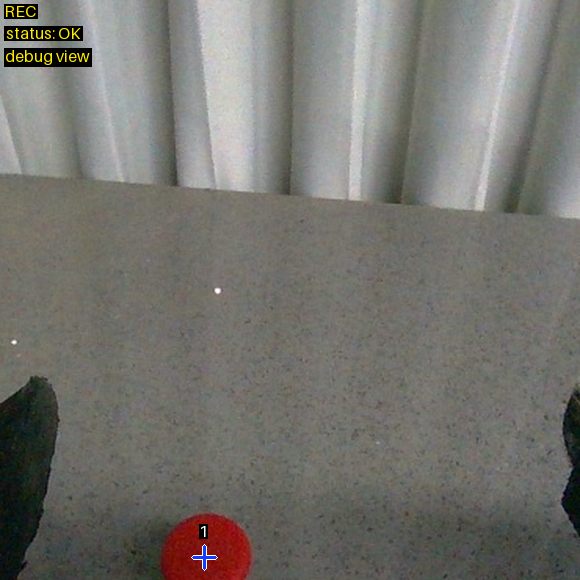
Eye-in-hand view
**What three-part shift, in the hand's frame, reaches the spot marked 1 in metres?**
Left by 0.027 m, down by 0.164 m, forward by 0.088 m.

